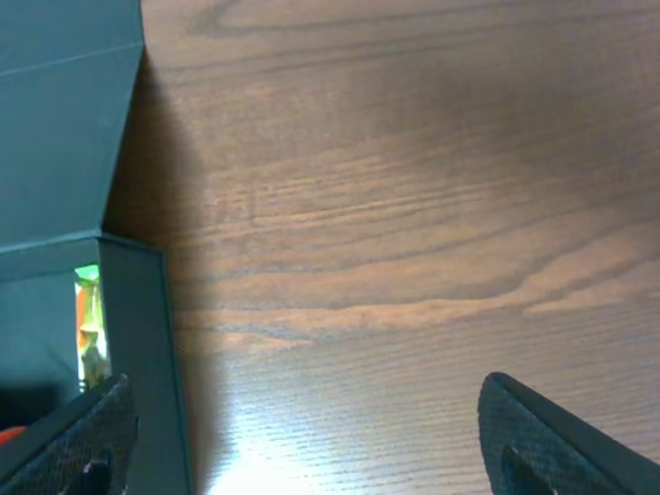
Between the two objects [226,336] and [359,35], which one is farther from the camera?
[359,35]

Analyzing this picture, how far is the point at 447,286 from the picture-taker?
0.980 feet

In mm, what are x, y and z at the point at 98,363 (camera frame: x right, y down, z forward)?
(-140, 70, 260)

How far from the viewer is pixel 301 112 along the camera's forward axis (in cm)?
31.9

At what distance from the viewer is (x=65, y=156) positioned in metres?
0.264

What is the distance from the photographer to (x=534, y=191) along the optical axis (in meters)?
0.304

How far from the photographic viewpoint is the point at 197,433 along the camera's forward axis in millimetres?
292

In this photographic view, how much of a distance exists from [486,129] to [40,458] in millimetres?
310

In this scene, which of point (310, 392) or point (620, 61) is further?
point (620, 61)

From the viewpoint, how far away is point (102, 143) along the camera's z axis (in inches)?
10.45

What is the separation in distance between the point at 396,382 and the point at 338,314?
0.057m

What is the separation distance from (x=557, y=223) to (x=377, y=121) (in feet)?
0.450

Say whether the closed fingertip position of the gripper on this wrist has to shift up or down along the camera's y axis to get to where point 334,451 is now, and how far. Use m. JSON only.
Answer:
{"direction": "down", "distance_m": 0.097}

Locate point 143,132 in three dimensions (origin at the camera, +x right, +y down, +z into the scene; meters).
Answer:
(-0.138, -0.085, 0.322)

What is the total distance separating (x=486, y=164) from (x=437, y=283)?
8.8 cm

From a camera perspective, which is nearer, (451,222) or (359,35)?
(451,222)

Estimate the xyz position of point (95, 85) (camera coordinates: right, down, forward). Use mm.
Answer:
(-167, -115, 305)

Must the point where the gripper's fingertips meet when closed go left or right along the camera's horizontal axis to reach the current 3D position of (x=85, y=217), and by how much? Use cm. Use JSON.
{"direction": "left", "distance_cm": 12.5}

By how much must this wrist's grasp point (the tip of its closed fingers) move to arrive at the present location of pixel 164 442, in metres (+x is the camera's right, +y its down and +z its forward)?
(-0.092, 0.081, 0.164)

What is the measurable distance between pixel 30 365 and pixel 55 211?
0.135 metres

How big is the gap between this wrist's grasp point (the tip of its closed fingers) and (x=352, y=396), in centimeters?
20.8

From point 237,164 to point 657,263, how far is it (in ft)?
0.931

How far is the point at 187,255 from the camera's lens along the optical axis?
0.308 metres

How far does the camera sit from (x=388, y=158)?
31.2 cm

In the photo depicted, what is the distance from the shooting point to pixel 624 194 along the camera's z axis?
30.2 centimetres
